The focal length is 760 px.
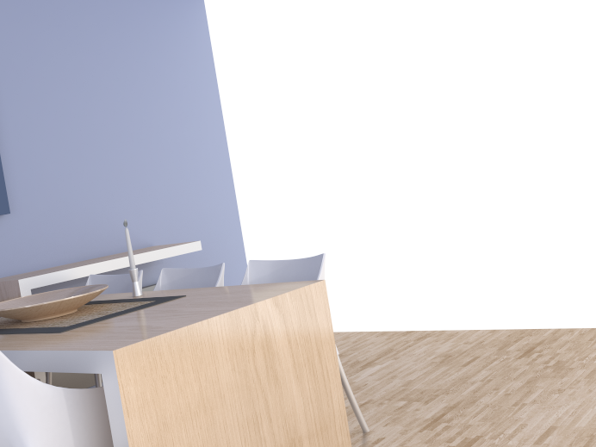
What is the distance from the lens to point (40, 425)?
2.17m

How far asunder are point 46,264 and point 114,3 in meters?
1.86

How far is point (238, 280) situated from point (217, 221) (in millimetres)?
488

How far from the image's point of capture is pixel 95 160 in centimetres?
503

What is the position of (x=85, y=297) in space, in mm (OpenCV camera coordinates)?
(-842, 294, 3111)

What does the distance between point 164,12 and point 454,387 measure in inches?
137

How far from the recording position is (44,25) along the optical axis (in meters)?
4.83

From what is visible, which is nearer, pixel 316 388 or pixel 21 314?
pixel 316 388

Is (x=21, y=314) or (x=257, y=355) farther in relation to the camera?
(x=21, y=314)

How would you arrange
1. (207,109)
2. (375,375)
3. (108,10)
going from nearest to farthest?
1. (375,375)
2. (108,10)
3. (207,109)

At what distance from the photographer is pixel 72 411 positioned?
7.36 feet

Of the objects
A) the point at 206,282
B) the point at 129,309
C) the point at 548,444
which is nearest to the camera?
the point at 548,444

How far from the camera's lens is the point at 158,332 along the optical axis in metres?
2.37

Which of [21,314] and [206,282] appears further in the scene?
[206,282]

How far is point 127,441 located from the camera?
2188mm

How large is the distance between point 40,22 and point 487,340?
336 cm

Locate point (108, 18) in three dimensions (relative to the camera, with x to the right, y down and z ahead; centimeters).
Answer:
(-127, -139, 521)

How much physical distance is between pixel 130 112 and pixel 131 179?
0.46m

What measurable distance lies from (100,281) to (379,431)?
1804 millimetres

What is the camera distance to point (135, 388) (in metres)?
2.22

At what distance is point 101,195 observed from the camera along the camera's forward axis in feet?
16.5

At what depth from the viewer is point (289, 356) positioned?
275 cm

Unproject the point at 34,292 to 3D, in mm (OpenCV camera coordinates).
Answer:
(-1547, 403, 4614)
